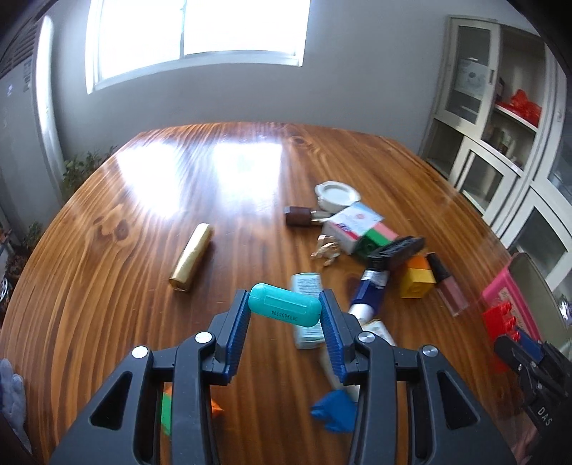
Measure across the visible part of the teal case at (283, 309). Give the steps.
Physical size ≈ 1.7 cm
Edges: (281, 321), (288, 290)
Size in the image = sqrt((288 - 281)^2 + (321 - 290)^2) = 32 px
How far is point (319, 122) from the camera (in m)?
1.164
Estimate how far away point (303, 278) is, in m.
0.200
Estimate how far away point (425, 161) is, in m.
1.353
